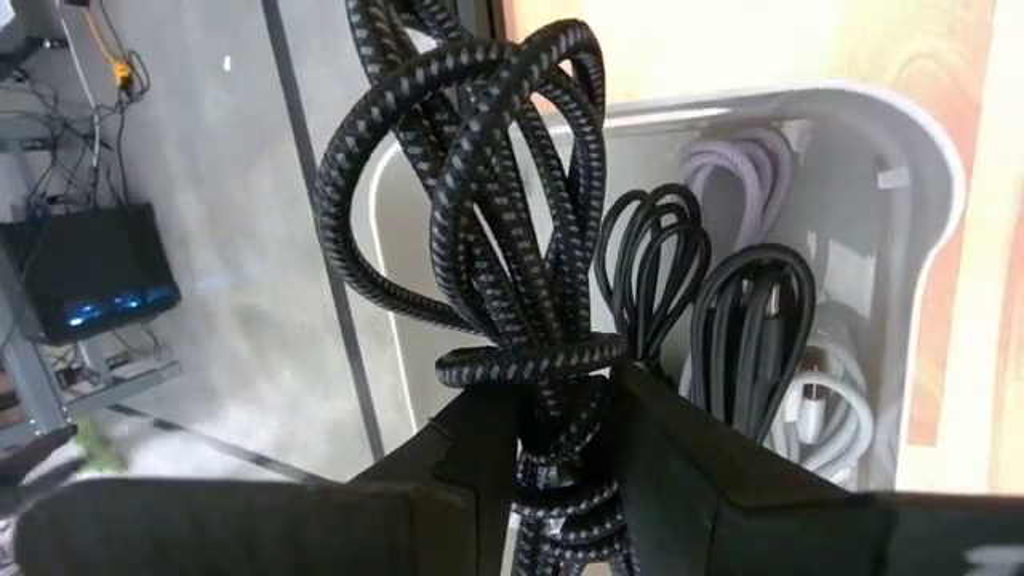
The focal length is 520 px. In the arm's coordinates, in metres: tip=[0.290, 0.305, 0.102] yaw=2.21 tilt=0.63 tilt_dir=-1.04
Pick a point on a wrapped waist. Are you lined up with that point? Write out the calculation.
Wrapped waist: at (536, 372)
Going straight down, the gripper lands at: (665, 312)
Offset right in the image ≈ 0.007 m, after correcting for the viewing angle (in raw pixels, the point is left of the landing spot)
Offset up in the image ≈ 0.012 m, after correcting for the viewing angle (in raw pixels, the point is below the landing spot)
Image right, in the arm's axes = (cos(yaw), sin(yaw)) = (cos(2.21), sin(2.21)) = (-0.597, 0.803)
Image up, in the arm's axes = (-sin(yaw), cos(yaw)) = (-0.803, -0.597)
Move = offset right * image right + offset up * image up = 0.007 * (-0.597, 0.803) + 0.012 * (-0.803, -0.597) = (-0.014, -0.002) m
Goal = tip + move = (0.290, 0.305) + (-0.014, -0.002) = (0.276, 0.303) m
Length of the move = sqrt((-0.014)^2 + (-0.002)^2) = 0.014 m
Lined up (within 0.02 m)? 0.014 < 0.02, so yes
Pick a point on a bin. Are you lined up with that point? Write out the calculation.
Bin: at (919, 191)
Going straight down, the gripper lands at: (665, 312)
Offset right in the image ≈ 0.056 m
Offset up in the image ≈ 0.037 m
Image right, in the arm's axes = (cos(yaw), sin(yaw)) = (cos(2.21), sin(2.21)) = (-0.597, 0.803)
Image up, in the arm's axes = (-sin(yaw), cos(yaw)) = (-0.803, -0.597)
Move = offset right * image right + offset up * image up = 0.056 * (-0.597, 0.803) + 0.037 * (-0.803, -0.597) = (-0.063, 0.023) m
Goal = tip + move = (0.290, 0.305) + (-0.063, 0.023) = (0.227, 0.328) m
Length of the move = sqrt((-0.063)^2 + 0.023^2) = 0.067 m
Lined up (within 0.02 m)? 0.067 >= 0.02, so no
